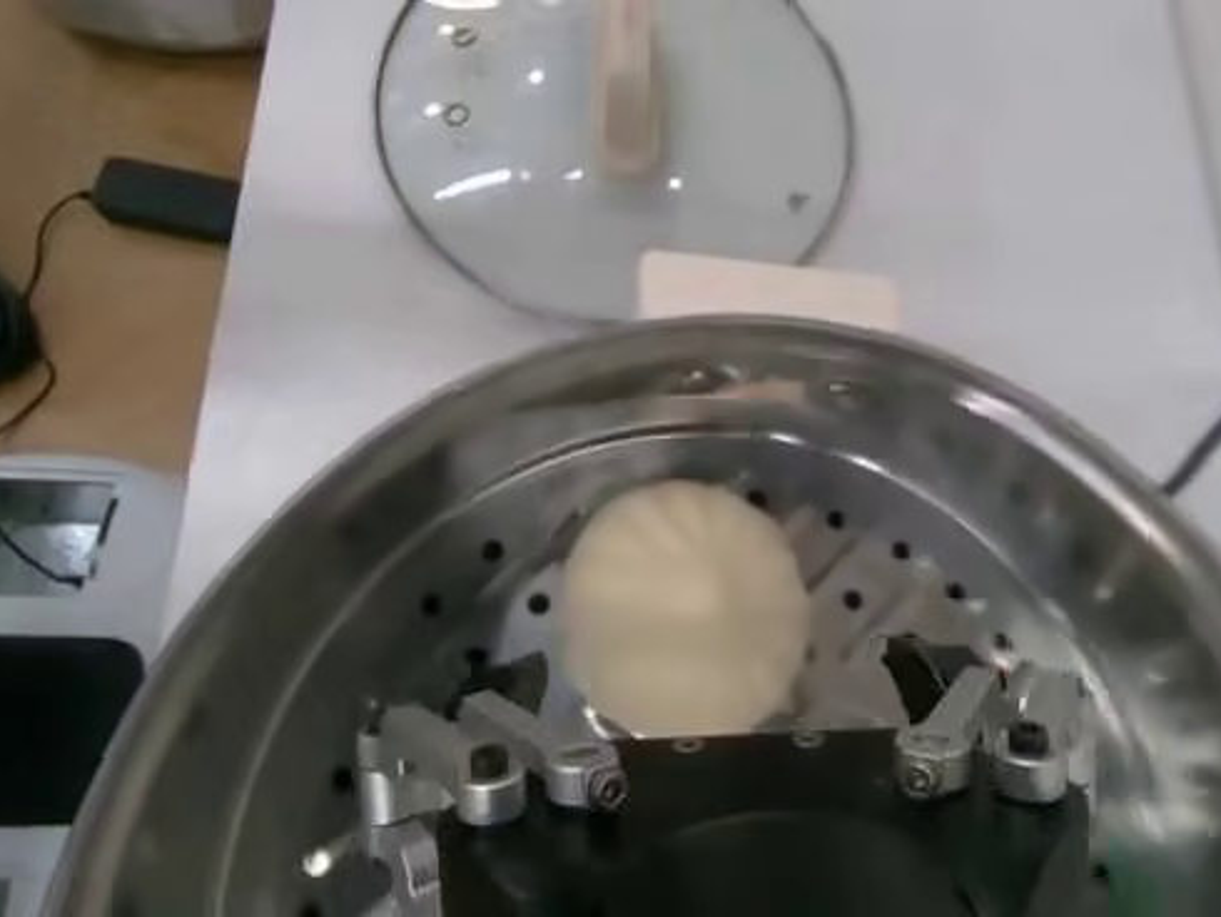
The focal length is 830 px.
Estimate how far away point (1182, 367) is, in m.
0.47
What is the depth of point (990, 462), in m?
0.23
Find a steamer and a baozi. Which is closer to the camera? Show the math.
Steamer: at (247, 674), depth ≈ 19.5 cm
Baozi: at (684, 599), depth ≈ 22.0 cm
Comparison: 19.5 < 22.0
Answer: steamer
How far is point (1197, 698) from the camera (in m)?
0.21
